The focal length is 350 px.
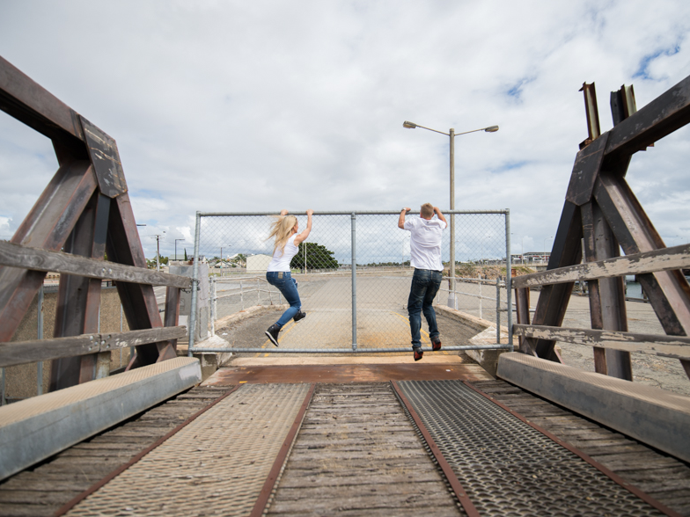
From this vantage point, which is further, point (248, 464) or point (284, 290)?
point (284, 290)

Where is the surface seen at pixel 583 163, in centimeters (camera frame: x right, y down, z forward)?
(252, -100, 354)

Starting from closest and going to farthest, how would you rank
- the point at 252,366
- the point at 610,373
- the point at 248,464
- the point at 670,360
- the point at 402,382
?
the point at 248,464, the point at 610,373, the point at 402,382, the point at 252,366, the point at 670,360

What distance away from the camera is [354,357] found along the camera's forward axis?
6.61 meters

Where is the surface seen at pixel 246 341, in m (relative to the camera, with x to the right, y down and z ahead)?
(-2.22, 1.91, 8.06)

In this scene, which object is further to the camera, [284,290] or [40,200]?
[284,290]

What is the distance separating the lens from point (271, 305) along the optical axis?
1512 centimetres

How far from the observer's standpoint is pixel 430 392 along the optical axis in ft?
12.7

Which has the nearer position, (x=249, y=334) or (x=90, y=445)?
(x=90, y=445)

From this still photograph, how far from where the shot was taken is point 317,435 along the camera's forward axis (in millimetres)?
2818

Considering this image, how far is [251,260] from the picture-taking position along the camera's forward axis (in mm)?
6972

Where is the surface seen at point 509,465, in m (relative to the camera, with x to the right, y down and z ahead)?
(1.11, 1.40, 2.29)

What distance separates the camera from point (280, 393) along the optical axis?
155 inches

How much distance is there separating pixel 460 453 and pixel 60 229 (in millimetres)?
3708

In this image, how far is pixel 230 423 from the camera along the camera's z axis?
314 centimetres

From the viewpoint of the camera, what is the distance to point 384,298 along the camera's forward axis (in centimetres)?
1964

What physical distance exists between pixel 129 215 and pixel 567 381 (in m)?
4.79

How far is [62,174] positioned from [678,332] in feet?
17.9

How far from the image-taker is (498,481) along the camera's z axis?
2125 mm

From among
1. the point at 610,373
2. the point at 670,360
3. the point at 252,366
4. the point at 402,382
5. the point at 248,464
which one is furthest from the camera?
the point at 670,360

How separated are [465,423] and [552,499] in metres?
1.09

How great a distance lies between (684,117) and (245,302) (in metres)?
19.2

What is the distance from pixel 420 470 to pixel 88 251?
358 cm
